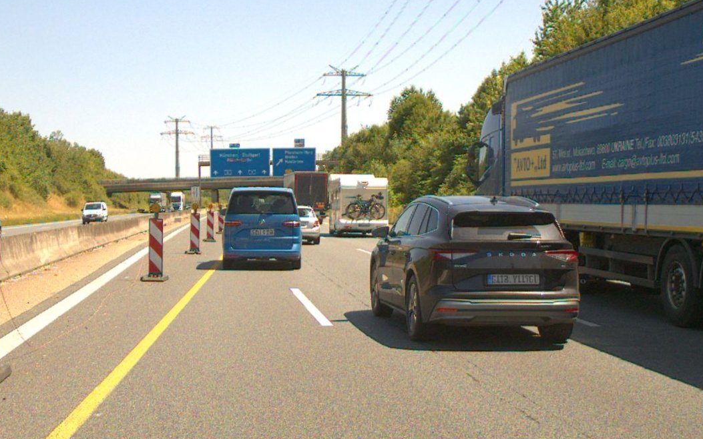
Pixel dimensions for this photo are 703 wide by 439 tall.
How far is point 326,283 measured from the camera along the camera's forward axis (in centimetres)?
2127

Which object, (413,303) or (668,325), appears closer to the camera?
(413,303)

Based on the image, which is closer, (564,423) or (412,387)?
(564,423)

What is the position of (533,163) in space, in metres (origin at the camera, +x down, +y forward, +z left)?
(-1.00, 20.42, -3.40)

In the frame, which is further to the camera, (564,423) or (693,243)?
(693,243)

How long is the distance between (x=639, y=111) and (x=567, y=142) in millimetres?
2976

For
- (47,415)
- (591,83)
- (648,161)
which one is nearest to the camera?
(47,415)

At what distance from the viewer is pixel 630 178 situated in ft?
52.2

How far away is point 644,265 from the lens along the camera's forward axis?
18.1 m

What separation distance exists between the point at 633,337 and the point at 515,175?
9238mm

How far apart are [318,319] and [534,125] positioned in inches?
300

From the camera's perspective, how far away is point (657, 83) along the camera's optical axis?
591 inches

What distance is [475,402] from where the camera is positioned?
28.0 feet

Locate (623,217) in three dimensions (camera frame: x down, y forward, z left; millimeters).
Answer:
(-28, 15986, -3942)

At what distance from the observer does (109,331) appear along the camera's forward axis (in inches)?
499

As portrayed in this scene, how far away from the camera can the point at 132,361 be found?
10.3m

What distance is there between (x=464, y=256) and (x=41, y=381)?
14.8 feet

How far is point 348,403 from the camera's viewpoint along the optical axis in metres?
8.45

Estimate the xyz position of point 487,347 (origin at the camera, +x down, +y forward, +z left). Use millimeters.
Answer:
(1313, 11717, -1445)

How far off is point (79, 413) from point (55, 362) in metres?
2.56

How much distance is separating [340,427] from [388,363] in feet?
9.73

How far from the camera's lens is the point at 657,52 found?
15030 mm

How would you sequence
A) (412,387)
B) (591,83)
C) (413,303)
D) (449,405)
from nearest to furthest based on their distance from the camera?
(449,405) < (412,387) < (413,303) < (591,83)
